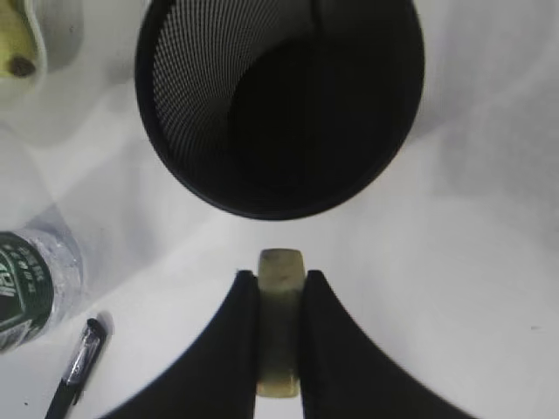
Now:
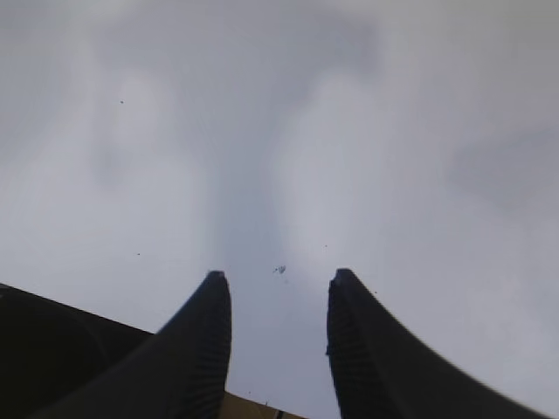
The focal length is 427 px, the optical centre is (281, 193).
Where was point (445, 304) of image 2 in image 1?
out of view
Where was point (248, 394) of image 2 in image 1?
out of view
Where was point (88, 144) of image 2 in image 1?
out of view
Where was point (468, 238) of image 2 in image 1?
out of view
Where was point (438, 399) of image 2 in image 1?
on the gripper
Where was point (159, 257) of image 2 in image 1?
out of view
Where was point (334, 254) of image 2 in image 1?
out of view
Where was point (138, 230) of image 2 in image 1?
out of view
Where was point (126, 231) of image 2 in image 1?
out of view
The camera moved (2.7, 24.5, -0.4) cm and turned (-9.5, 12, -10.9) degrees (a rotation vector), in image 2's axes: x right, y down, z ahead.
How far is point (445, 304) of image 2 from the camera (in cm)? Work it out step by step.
Match in image 1: out of view, so can't triangulate
Depth: about 29.2 cm
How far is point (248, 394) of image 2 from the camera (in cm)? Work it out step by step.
Match in image 1: out of view, so can't triangulate
Depth: about 30.3 cm
